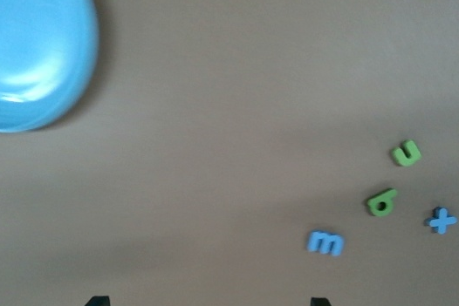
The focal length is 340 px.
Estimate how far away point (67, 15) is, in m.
0.332
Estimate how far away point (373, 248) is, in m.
0.392
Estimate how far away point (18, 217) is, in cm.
38.4
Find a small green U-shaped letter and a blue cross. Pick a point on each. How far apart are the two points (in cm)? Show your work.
Small green U-shaped letter: at (406, 154), depth ≈ 37.0 cm
Blue cross: at (441, 220), depth ≈ 37.3 cm
Difference in the image plane ≈ 8.3 cm
Depth difference = 37.3 - 37.0 = 0.3 cm
Total distance = sqrt(difference in the image plane^2 + depth difference^2) = sqrt(8.3^2 + 0.3^2) = 8.3 cm
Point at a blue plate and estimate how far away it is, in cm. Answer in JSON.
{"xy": [23, 31], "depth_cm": 33.8}
